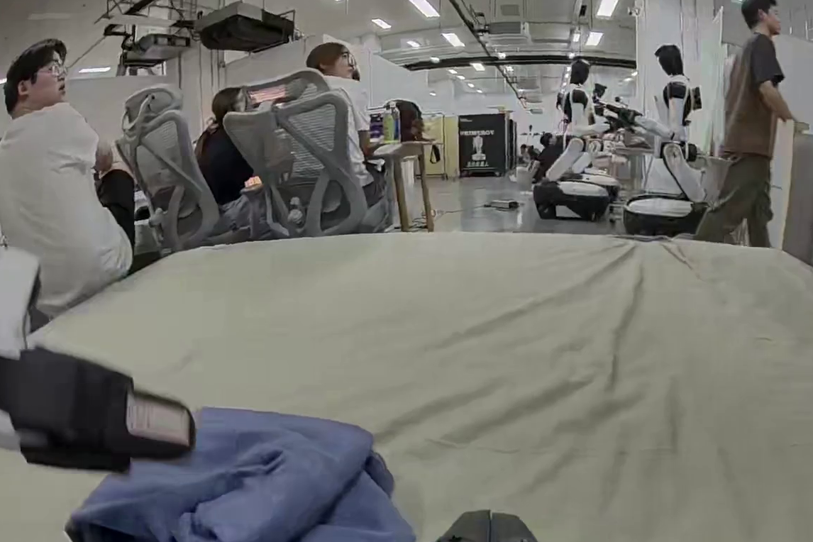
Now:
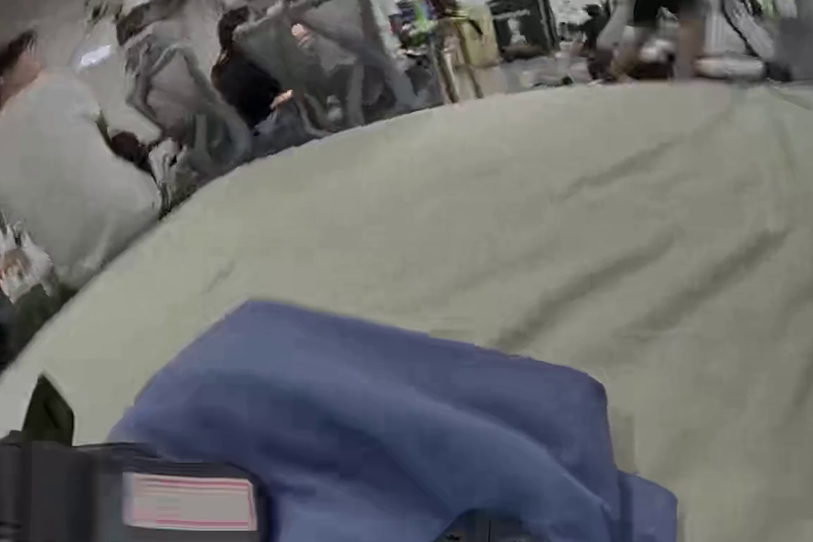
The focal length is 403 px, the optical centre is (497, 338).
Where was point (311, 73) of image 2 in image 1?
[283, 170]
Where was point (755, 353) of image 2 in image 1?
[520, 457]
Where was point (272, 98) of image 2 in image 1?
[244, 182]
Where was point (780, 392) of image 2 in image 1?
[527, 480]
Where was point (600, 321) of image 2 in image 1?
[431, 429]
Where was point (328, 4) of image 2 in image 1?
[310, 114]
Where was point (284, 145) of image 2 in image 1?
[246, 233]
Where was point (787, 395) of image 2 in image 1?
[530, 481]
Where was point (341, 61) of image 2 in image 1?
[310, 166]
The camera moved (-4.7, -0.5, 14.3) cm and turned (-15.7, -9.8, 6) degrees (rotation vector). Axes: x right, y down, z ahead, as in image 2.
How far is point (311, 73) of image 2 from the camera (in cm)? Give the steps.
Match in image 1: (283, 170)
Lens distortion: too large to triangulate
Depth by eye ≈ 108.0 cm
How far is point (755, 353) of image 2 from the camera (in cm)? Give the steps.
Match in image 1: (520, 457)
Lens distortion: too large to triangulate
Depth by eye ≈ 16.6 cm
